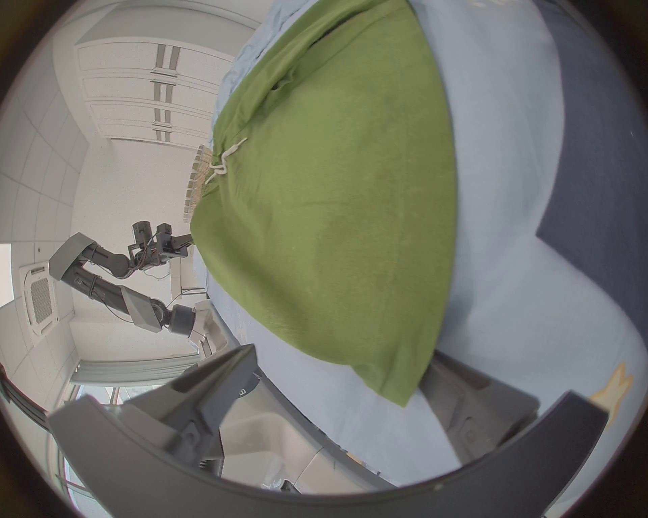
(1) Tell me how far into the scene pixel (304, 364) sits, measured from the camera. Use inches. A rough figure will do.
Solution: Somewhere near 5 inches.
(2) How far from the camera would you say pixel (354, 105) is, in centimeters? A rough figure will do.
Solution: I'd say 9 centimeters.
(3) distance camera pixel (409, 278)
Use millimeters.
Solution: It's about 70 millimeters away.
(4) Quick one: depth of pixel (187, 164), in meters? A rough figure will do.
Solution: I'd say 1.95 meters.
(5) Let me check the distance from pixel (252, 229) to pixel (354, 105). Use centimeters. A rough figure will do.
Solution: I get 15 centimeters.
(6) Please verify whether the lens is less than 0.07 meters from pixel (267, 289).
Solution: no
